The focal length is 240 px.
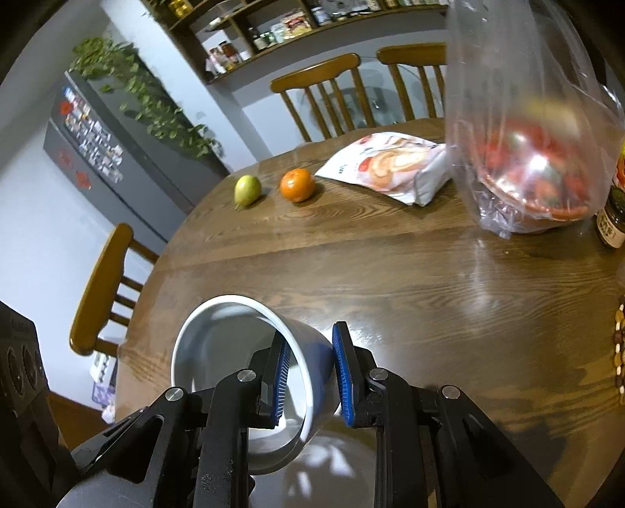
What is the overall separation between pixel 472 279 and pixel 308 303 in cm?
19.1

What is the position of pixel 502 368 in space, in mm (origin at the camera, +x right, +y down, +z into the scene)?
(175, 93, 154)

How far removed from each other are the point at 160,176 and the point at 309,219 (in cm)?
107.5

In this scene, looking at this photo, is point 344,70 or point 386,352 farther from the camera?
point 344,70

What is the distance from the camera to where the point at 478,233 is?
236mm

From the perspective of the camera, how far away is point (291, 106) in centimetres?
95.0

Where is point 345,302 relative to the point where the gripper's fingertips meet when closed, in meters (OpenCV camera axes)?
(0.038, 0.003, 0.138)

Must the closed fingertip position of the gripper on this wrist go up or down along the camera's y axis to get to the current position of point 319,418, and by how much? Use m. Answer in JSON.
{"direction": "down", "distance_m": 0.024}

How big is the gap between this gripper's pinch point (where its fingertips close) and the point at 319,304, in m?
0.151

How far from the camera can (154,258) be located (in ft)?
2.215

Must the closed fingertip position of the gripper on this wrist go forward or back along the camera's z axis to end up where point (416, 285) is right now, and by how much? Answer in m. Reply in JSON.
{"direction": "forward", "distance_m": 0.111}

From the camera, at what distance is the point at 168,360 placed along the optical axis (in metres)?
0.335

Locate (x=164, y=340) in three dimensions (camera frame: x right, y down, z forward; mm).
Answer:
(-269, 135, 369)

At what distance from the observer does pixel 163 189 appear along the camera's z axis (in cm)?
103.3

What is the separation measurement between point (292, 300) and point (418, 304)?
0.501ft

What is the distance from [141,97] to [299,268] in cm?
131.9

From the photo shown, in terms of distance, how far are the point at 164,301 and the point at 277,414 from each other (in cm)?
47.1

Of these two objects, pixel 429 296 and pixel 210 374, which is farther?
pixel 429 296

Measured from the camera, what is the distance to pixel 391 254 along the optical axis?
0.276 m

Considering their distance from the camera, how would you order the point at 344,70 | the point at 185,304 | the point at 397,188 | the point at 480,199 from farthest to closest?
the point at 344,70
the point at 185,304
the point at 397,188
the point at 480,199

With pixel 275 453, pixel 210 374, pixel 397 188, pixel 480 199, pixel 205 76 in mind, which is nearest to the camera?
pixel 275 453

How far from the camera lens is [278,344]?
0.096 meters

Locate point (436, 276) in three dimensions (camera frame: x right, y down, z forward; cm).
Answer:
(13.6, 1.0, 23.5)

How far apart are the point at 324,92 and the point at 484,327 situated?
1128mm

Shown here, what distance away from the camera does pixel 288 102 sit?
93.7 cm

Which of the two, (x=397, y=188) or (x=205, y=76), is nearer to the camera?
(x=397, y=188)

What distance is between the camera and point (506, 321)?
173 mm
